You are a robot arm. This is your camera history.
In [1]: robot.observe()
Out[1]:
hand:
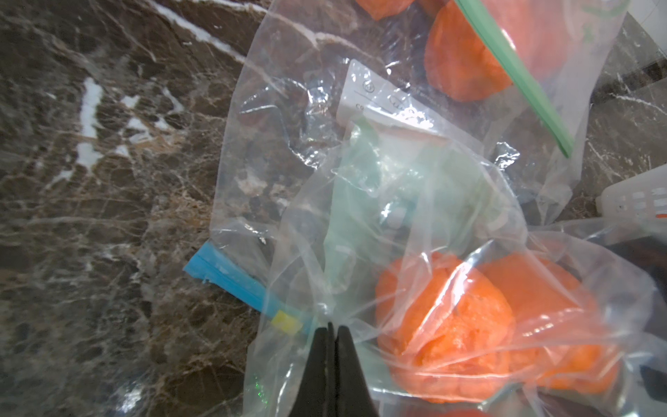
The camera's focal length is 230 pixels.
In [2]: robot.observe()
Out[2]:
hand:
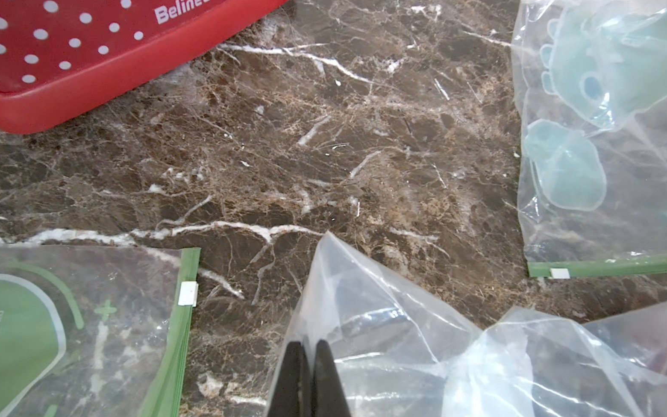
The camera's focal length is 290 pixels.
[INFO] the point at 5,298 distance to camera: 0.161 metres
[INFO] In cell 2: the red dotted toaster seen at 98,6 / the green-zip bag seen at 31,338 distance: 0.191 metres
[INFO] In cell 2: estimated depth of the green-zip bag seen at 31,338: 0.162 metres
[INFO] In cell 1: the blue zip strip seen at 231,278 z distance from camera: 0.116 metres
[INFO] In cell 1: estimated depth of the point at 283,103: 0.140 metres
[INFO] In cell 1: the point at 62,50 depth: 0.103 metres
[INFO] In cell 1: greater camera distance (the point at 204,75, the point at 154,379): the point at 204,75
